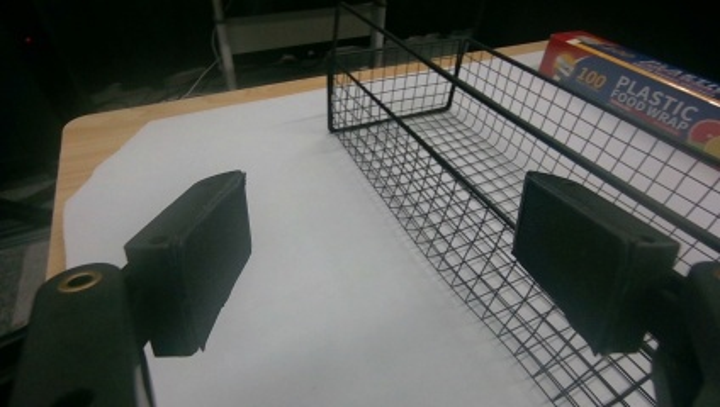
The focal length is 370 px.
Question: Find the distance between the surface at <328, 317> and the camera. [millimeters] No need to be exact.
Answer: 216 mm.

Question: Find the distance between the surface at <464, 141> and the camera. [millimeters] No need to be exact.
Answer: 374 mm.

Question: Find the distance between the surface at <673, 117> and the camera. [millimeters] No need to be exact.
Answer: 379 mm.

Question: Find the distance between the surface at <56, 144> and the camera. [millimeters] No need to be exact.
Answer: 1268 mm.

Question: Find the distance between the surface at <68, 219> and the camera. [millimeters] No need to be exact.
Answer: 265 mm.

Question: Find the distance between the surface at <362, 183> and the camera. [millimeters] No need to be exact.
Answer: 314 mm.

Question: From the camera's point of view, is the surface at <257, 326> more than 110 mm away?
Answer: Yes.

